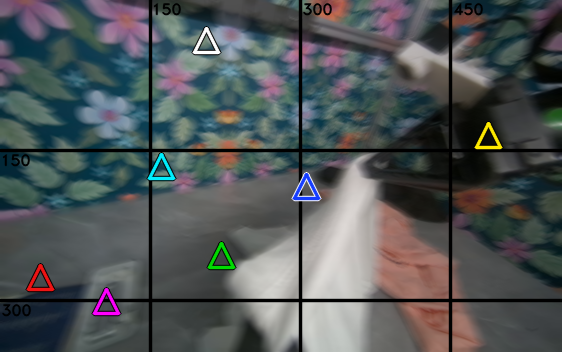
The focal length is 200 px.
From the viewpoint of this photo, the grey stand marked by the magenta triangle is 273 mm away.
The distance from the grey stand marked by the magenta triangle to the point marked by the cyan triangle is 299 mm.
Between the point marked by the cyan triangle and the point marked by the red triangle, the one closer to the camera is the point marked by the red triangle.
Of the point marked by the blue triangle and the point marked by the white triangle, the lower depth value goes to the point marked by the white triangle.
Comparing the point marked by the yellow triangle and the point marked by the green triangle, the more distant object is the point marked by the green triangle.
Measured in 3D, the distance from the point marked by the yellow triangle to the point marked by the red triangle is 571 mm.
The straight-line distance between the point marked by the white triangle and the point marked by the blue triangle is 443 mm.
